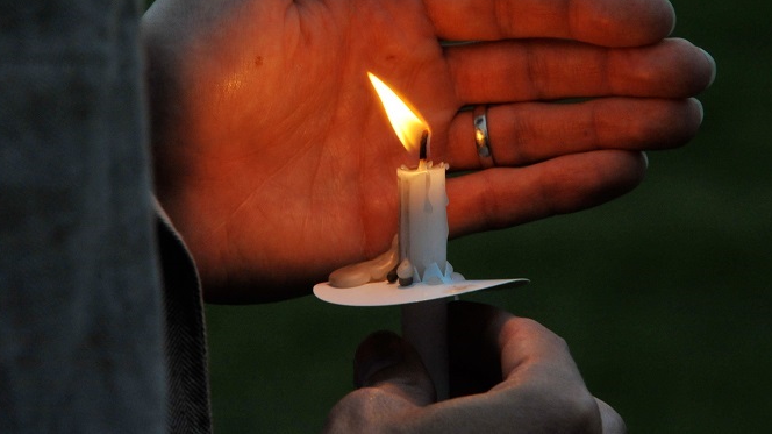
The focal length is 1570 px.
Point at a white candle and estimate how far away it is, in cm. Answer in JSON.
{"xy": [424, 221], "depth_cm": 44.4}
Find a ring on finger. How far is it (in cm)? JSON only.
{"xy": [483, 136], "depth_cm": 54.3}
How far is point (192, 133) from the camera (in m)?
0.519
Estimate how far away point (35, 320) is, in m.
0.299
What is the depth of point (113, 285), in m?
0.305
